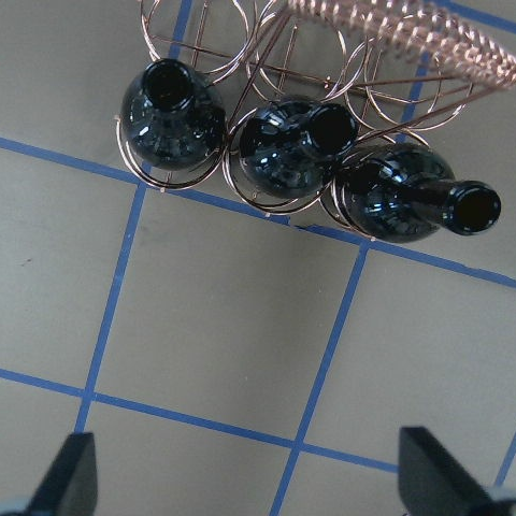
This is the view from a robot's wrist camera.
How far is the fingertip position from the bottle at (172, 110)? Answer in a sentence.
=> The gap is 6.2 inches.
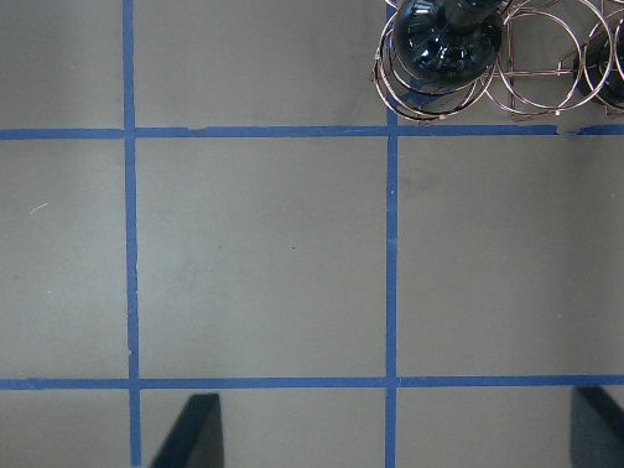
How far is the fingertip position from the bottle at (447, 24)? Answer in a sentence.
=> The gap is 9.6 inches.
